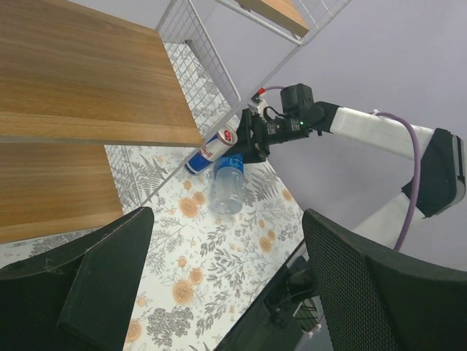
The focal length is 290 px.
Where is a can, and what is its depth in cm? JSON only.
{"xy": [224, 139], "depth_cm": 57.4}
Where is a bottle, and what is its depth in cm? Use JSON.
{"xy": [229, 178], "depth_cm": 66.8}
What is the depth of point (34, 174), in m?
0.43
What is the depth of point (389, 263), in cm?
7.5
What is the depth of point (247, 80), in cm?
89.9
